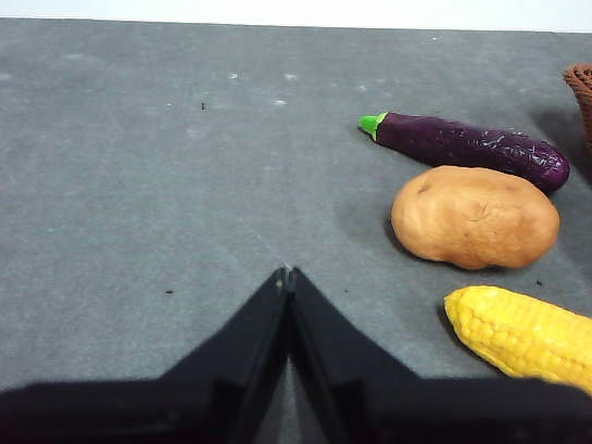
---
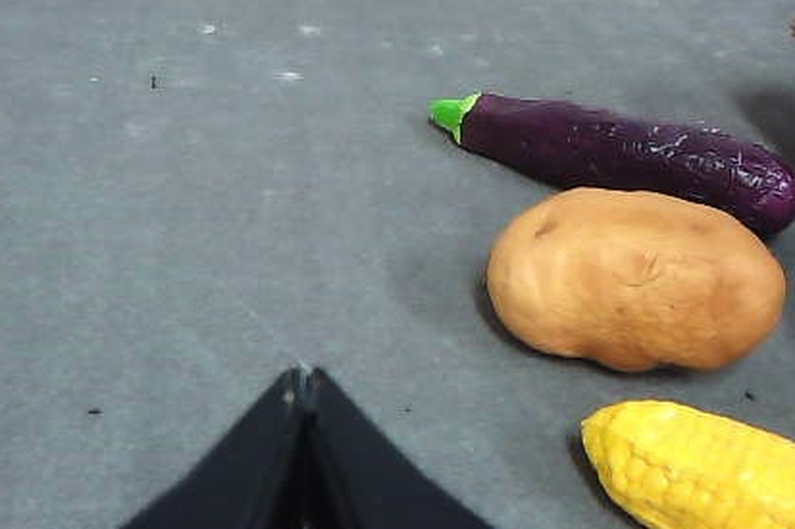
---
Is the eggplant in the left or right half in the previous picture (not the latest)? right
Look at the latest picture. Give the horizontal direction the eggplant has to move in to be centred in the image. left
